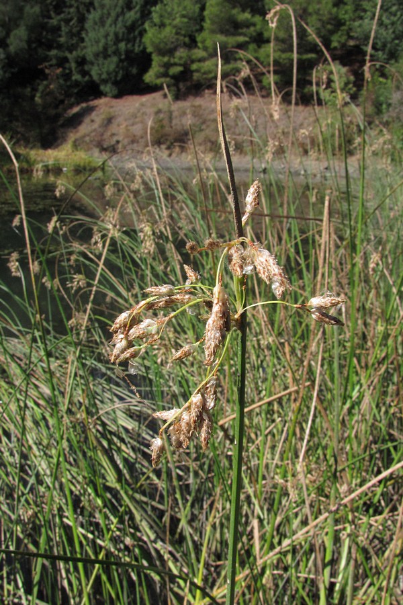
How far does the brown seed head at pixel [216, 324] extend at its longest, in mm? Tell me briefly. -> 25 mm, roughly.
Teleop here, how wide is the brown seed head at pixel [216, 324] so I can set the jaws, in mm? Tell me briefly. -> About 7 mm across.
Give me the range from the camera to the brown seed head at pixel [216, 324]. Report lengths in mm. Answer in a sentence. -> The camera is 244 mm from the brown seed head at pixel [216, 324].
